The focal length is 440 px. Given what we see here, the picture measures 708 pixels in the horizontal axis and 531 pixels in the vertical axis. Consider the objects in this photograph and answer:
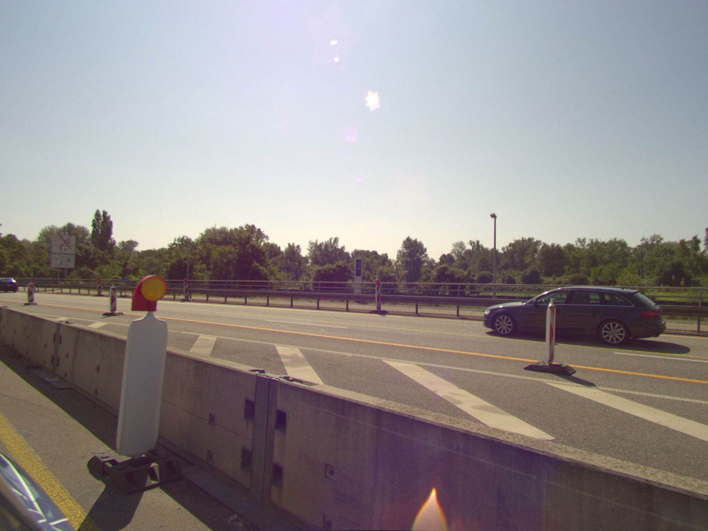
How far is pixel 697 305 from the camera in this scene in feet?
32.0

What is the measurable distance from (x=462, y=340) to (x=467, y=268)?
40.2 feet

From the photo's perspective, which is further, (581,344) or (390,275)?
(390,275)

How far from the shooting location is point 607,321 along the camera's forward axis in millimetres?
10753

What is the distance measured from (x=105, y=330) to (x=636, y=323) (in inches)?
609

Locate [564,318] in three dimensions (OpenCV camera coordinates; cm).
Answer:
(556, 137, 1142)

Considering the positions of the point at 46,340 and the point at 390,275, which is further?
the point at 390,275

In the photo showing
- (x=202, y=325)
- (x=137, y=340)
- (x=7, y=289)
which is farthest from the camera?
(x=7, y=289)

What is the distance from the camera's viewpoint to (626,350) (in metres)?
9.90

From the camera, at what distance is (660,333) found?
10.2 meters

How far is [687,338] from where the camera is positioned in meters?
9.76

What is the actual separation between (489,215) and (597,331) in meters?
11.0

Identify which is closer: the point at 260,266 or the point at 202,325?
the point at 202,325

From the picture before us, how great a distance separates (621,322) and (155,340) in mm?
12134

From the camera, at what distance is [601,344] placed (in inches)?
431

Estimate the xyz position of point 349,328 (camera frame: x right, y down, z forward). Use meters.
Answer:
(-0.13, 2.03, 14.58)

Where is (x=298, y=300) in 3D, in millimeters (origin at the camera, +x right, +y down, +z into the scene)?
(-3592, 2178, 28668)

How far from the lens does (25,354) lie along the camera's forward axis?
8.83 meters

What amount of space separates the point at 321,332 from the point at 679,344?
367 inches

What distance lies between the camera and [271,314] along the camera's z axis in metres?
19.8

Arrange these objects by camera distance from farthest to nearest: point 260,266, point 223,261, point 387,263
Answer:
point 260,266 → point 223,261 → point 387,263

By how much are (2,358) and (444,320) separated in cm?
1314

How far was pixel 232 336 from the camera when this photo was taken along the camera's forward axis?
1301 centimetres
